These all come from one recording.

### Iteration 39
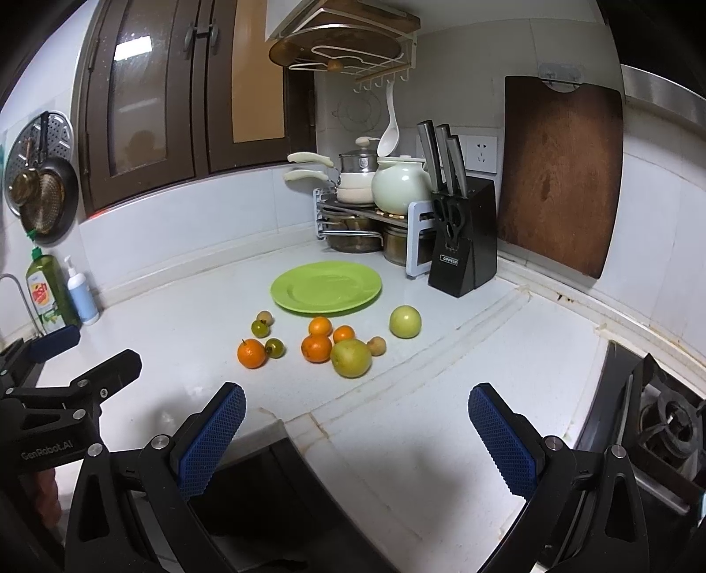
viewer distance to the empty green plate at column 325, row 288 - 55.5 cm.

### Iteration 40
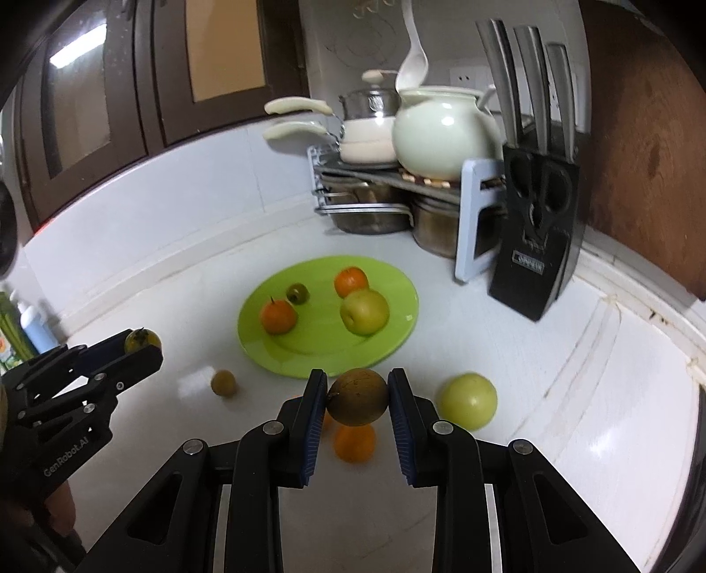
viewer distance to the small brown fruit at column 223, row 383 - 23.9 cm.
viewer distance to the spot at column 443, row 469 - 6.4 cm.
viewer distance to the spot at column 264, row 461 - 6.2 cm.

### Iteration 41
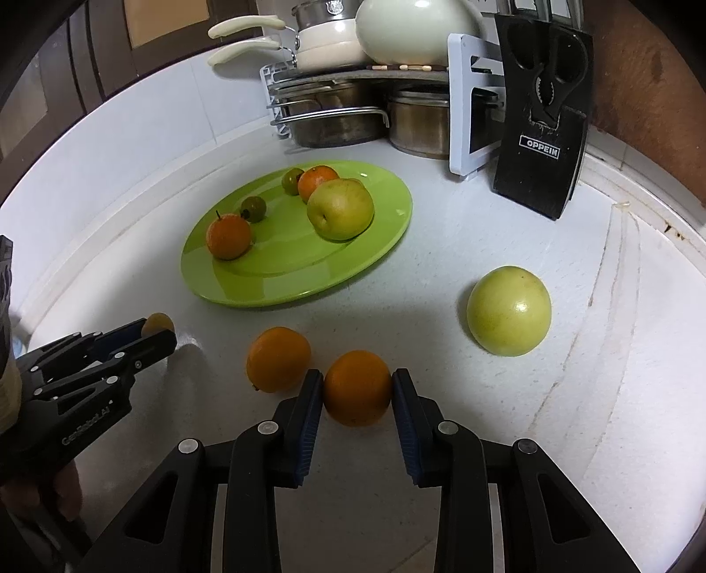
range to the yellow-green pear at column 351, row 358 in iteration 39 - 32.3 cm.
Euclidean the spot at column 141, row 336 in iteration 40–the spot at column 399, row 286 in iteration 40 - 28.5 cm.
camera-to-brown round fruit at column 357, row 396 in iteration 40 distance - 10.8 cm.
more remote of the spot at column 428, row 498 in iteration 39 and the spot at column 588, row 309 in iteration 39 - The spot at column 588, row 309 in iteration 39.
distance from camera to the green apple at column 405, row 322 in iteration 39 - 39.3 cm.
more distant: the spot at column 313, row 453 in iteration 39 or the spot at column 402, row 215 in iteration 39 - The spot at column 402, row 215 in iteration 39.
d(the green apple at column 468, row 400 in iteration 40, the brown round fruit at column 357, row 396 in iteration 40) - 11.7 cm.
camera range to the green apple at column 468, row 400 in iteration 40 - 18.2 cm.
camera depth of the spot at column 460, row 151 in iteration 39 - 35.4 cm.
